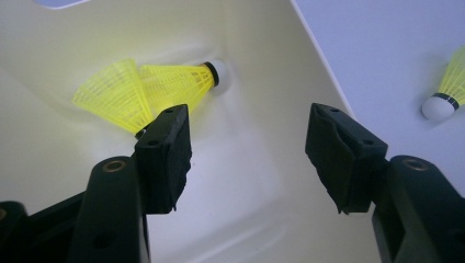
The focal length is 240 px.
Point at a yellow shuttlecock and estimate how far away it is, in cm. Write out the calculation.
Location: (110, 95)
Endpoints: (99, 72), (128, 131)
Span in pixels = sqrt((128 - 99)**2 + (131 - 72)**2) = 66 px
Actual span ~ 5.4 cm
Depth = focal length * actual span / span in pixels = 240 * 5.4 / 66 = 19.6 cm
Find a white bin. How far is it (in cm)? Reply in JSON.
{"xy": [256, 216], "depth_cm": 23.6}
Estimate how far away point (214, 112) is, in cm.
25.0
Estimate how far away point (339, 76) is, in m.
0.27
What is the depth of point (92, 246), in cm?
4.9
